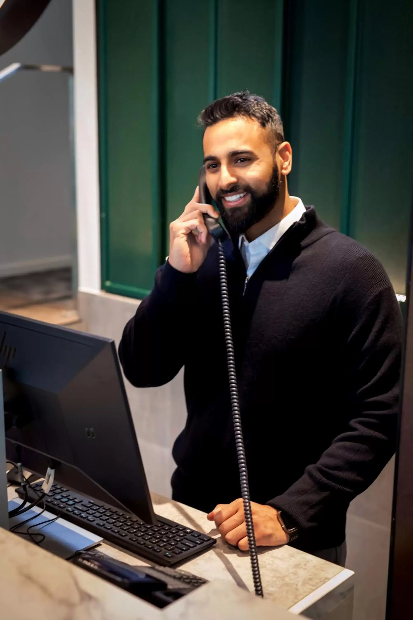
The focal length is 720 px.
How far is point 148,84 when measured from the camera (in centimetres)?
317

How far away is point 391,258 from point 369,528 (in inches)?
38.4

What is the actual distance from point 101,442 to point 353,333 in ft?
2.13

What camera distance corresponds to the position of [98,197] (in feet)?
11.5

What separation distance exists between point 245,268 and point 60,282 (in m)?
4.95

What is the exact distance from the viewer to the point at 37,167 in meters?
6.89

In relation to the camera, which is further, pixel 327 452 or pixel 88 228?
pixel 88 228

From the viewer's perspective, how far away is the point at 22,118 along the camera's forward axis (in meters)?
6.78

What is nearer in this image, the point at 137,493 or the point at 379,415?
the point at 137,493

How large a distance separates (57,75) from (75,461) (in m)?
6.46

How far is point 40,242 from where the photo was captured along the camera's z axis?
703 cm

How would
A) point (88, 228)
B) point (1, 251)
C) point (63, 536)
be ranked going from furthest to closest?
1. point (1, 251)
2. point (88, 228)
3. point (63, 536)

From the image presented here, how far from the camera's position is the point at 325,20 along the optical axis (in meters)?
2.53

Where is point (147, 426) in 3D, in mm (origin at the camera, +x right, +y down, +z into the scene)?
(-274, 546, 3379)

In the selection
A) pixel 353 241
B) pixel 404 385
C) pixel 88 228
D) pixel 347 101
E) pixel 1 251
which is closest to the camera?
pixel 404 385

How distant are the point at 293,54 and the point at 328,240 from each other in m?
1.18

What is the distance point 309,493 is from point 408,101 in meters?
1.40

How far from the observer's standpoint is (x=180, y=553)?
4.45ft

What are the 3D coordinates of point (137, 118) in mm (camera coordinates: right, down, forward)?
(-311, -861, 3252)

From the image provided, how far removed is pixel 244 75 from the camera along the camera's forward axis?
110 inches

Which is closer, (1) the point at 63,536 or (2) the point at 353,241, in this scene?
(1) the point at 63,536

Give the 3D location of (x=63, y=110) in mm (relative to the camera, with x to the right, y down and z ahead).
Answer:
(-1416, -1977, 7141)

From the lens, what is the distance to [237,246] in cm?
184
